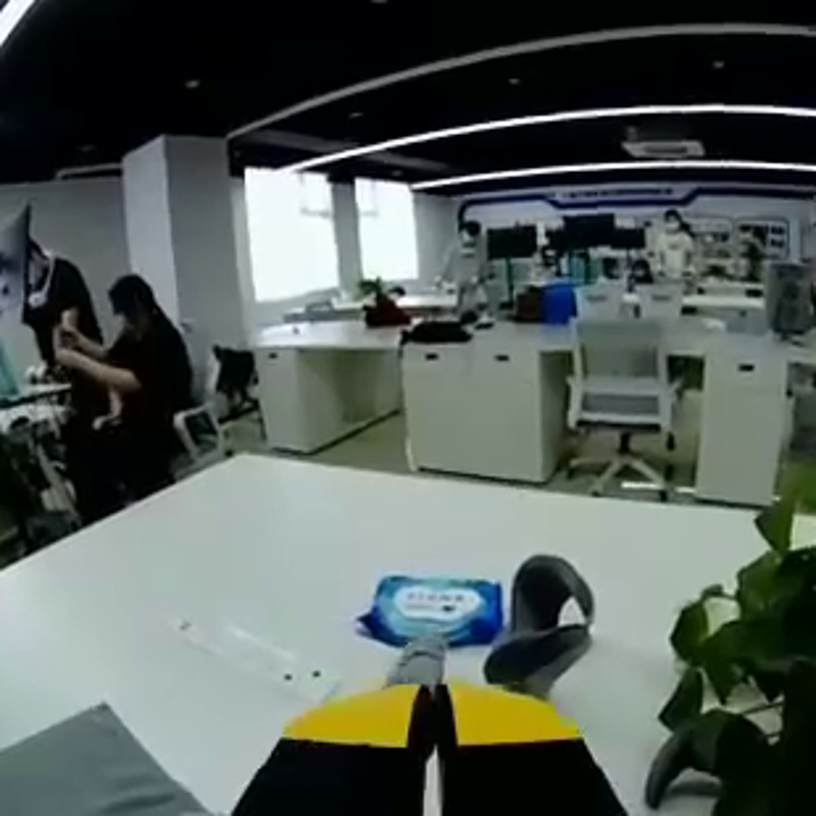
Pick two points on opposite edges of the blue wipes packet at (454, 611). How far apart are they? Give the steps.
Physical size ≈ 16.3 cm
Edges: (370, 608), (501, 613)
Size in the image = √((501 − 370)² + (613 − 608)²) = 131 px
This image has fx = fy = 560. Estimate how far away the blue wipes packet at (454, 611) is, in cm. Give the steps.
Distance from the camera = focal length × physical size ÷ size in the image = 560 × 16.3 ÷ 131 = 69.7 cm
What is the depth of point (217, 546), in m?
0.914
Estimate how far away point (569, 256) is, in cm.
548.4
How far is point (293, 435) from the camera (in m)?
3.583
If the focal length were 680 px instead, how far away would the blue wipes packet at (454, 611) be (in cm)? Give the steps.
Distance from the camera = focal length × physical size ÷ size in the image = 680 × 16.3 ÷ 131 = 84.6 cm
